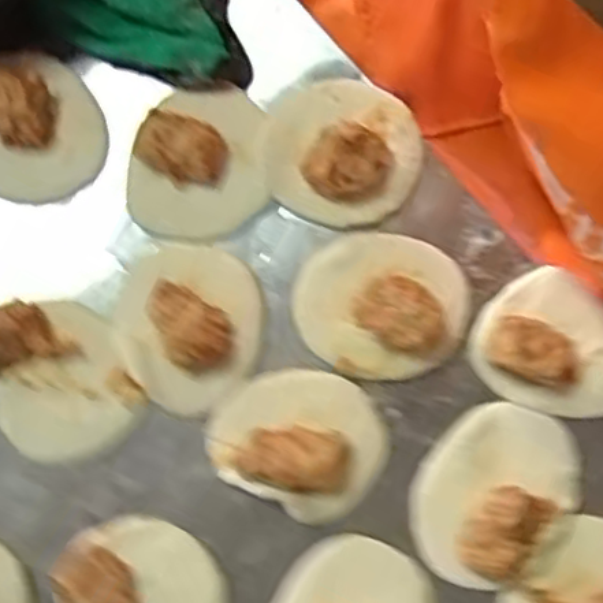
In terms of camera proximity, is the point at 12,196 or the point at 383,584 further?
the point at 12,196

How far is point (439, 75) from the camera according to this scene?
540mm

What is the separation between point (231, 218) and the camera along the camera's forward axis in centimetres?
50.8

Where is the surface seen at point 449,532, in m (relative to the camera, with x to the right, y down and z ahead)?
(0.080, 0.125, 0.455)

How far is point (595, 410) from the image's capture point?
0.467 metres

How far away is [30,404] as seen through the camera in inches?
19.36

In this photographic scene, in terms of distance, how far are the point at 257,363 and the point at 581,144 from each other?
22.4cm

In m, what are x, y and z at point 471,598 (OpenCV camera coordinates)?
(0.093, 0.163, 0.461)

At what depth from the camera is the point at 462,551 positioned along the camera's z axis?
445 mm

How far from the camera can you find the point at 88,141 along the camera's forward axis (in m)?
0.540

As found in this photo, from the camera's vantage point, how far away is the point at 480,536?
43.8cm

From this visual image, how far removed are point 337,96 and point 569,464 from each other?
9.90 inches

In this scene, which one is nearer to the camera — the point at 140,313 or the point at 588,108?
the point at 588,108

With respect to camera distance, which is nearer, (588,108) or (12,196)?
(588,108)

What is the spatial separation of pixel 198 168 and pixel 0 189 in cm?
12.6

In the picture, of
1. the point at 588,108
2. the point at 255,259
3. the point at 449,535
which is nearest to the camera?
the point at 588,108

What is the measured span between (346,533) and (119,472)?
0.438 ft

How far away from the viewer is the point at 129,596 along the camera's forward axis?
0.470 metres

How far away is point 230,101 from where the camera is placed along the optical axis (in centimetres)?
50.6

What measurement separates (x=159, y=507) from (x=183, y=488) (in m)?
0.017

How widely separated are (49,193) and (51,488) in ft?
0.574

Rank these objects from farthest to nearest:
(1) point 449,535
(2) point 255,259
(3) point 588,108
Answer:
1. (2) point 255,259
2. (1) point 449,535
3. (3) point 588,108

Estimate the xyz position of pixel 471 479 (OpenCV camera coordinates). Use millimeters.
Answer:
(93, 98, 462)
